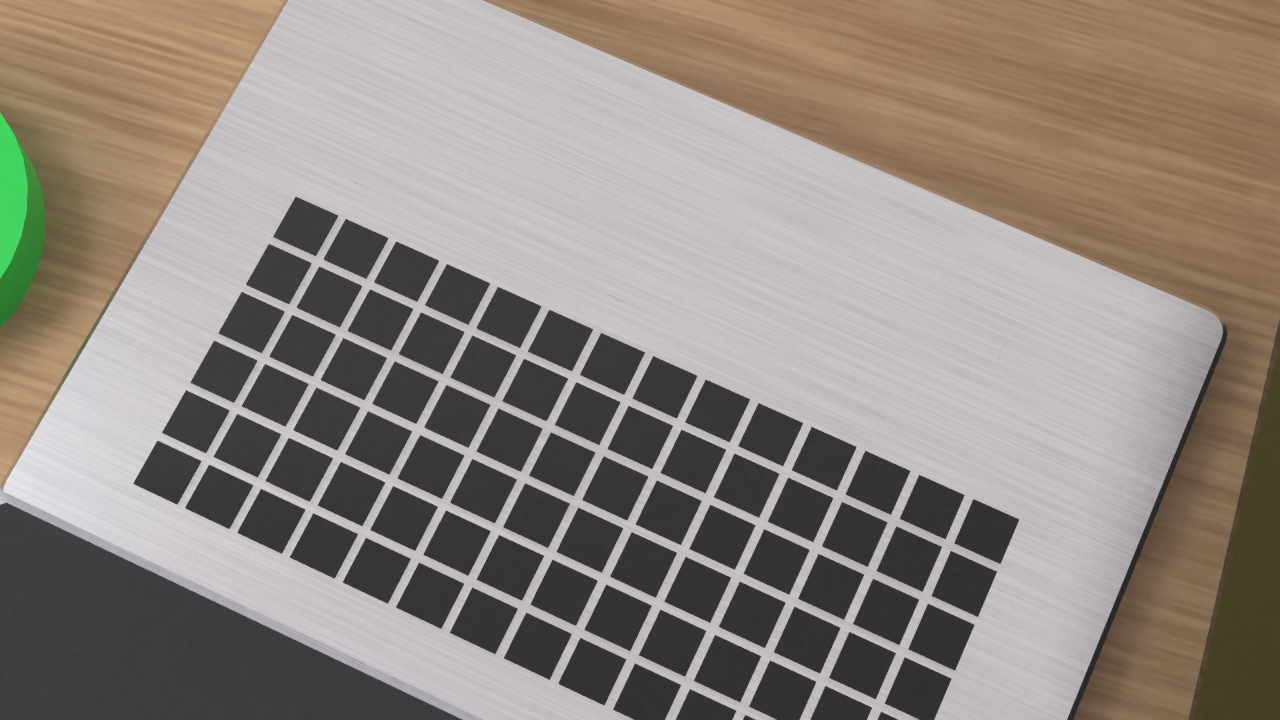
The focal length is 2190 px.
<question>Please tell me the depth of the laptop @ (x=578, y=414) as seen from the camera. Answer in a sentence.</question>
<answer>Looking through the camera, the laptop @ (x=578, y=414) is about 28.2 in away.</answer>
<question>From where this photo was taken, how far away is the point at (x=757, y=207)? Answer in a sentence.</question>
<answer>The point at (x=757, y=207) lies at roughly 29.2 in from the camera.</answer>
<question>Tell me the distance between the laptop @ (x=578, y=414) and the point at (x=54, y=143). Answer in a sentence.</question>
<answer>The vector from the laptop @ (x=578, y=414) to the point at (x=54, y=143) has a length of 8.2 in.</answer>
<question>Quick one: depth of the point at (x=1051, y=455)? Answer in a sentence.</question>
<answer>The estimated depth of the point at (x=1051, y=455) from the camera is 28.1 in.</answer>
